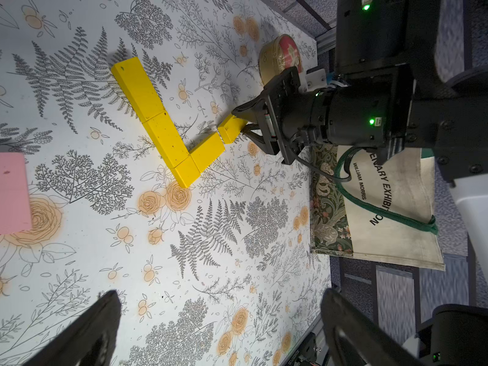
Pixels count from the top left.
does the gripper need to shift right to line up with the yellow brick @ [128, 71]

Nope.

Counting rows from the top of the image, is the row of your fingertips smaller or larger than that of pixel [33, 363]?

The row number is smaller for the fingertips.

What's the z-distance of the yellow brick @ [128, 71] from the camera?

Roughly 22.1 centimetres from the viewpoint.

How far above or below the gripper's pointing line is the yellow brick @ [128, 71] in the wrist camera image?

Should be 8.7 centimetres up.

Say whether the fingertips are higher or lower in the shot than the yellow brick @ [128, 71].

The fingertips are lower in the shot.

